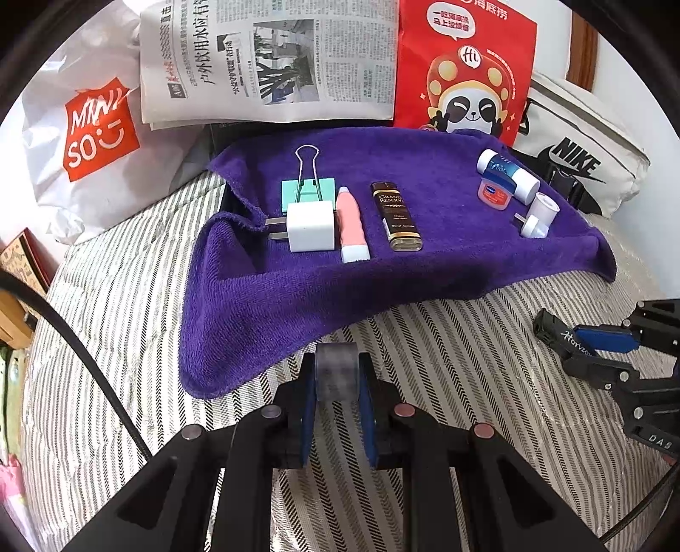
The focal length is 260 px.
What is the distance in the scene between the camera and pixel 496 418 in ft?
0.343

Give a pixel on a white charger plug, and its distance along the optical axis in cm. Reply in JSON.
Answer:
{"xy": [309, 228], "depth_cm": 14.8}

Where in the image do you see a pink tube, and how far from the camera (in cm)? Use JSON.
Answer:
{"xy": [352, 224], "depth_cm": 16.5}

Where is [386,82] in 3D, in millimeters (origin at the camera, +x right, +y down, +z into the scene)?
(57, -236, 213)

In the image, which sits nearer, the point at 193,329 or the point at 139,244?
the point at 193,329

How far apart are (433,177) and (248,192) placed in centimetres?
18.3

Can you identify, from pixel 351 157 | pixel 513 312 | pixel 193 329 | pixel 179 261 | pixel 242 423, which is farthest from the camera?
pixel 351 157

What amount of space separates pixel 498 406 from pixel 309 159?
0.852 feet

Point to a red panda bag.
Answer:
(464, 68)

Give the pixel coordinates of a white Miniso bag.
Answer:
(85, 139)

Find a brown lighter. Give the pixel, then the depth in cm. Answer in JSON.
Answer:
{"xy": [397, 216], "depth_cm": 17.5}

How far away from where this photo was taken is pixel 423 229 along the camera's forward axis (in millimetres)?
183

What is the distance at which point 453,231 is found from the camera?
184 mm

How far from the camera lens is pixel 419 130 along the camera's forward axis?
0.251m

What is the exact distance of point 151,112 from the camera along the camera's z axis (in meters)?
0.106

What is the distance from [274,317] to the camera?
0.378 ft

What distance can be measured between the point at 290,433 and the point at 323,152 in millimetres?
254

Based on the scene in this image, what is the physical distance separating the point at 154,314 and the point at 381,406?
0.149 meters

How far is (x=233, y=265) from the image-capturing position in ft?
0.409

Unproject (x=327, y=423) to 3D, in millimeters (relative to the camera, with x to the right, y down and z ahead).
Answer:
(-4, 58, 108)

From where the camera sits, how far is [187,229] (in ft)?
0.631

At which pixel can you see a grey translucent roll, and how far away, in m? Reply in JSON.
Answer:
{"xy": [335, 382], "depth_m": 0.109}

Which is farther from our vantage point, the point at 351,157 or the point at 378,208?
the point at 351,157
